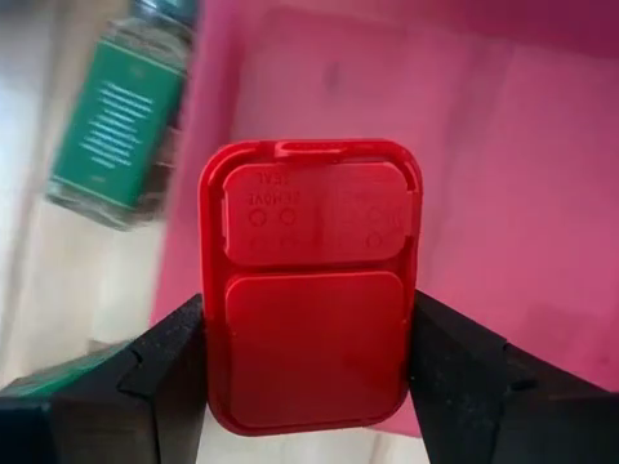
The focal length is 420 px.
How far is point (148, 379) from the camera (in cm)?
6.4
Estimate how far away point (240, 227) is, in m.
0.085
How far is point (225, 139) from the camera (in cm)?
21.5
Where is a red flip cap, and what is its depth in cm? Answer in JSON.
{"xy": [308, 204], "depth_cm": 8.5}
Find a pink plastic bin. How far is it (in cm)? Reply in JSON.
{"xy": [515, 88], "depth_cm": 20.9}
